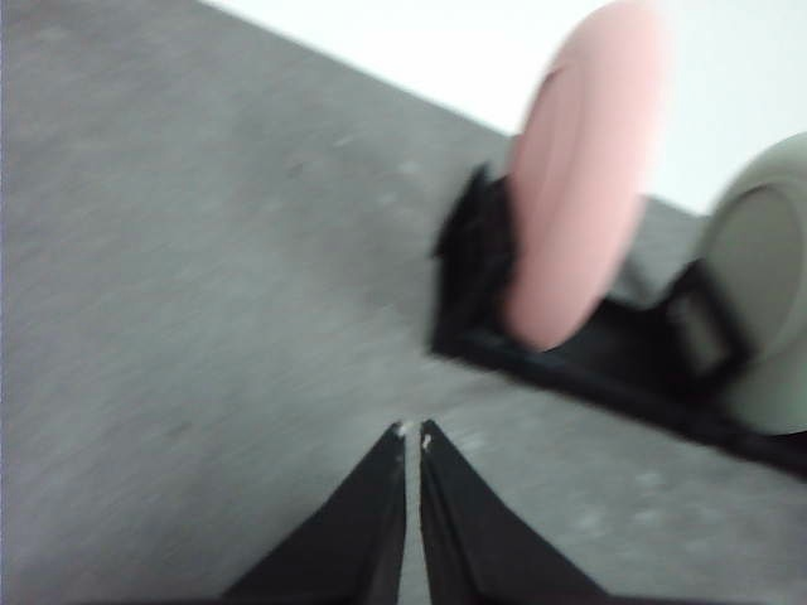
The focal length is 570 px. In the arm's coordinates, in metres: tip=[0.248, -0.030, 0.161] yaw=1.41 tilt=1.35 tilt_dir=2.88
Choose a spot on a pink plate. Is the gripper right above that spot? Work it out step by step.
Pink plate: pixel (578, 160)
Where the gripper would land: below the picture
Error right in the picture ≈ 0.070 m
Error up in the picture ≈ 0.171 m
Picture right, in the arm's axes = (cos(yaw), sin(yaw)) = (cos(1.41), sin(1.41)) = (0.160, 0.987)
Picture up, in the arm's axes = (-sin(yaw), cos(yaw)) = (-0.987, 0.160)
Move = error right × picture right + error up × picture up = 0.070 × (0.160, 0.987) + 0.171 × (-0.987, 0.160) = (-0.158, 0.096) m
Target = tip + move = (0.248, -0.030) + (-0.158, 0.096) = (0.090, 0.066) m
Length of the move = √((-0.158)² + 0.096²) = 0.185 m
Lined up (within 0.02 m)? 0.185 ≥ 0.02, so no
